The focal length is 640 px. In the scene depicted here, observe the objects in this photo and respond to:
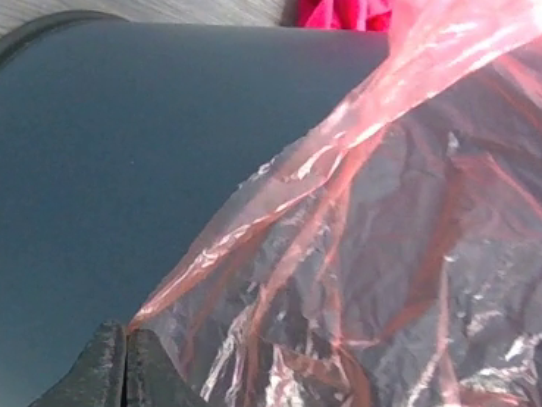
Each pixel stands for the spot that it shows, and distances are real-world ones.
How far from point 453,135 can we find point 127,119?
108 mm

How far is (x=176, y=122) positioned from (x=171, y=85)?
0.019 metres

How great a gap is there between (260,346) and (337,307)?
0.061 ft

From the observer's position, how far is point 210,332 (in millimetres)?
144

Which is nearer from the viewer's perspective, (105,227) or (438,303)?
(438,303)

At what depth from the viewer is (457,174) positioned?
6.09 inches

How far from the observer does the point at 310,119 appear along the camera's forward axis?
195 mm

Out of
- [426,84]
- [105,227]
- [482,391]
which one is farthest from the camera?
[105,227]

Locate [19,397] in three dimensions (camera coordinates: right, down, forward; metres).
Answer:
(-0.094, 0.073, 0.222)

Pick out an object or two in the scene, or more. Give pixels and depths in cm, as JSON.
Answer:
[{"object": "trash bag", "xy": [422, 241], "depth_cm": 14.9}]

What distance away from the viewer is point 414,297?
0.144 metres

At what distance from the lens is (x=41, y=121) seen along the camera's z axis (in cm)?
22.8

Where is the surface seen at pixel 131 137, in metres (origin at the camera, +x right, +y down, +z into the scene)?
(-0.047, -0.022, 0.212)

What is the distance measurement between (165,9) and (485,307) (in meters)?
0.278

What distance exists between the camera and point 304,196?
153 millimetres

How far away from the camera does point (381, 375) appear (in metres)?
0.138

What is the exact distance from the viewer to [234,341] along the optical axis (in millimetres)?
143

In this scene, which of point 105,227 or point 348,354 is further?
point 105,227
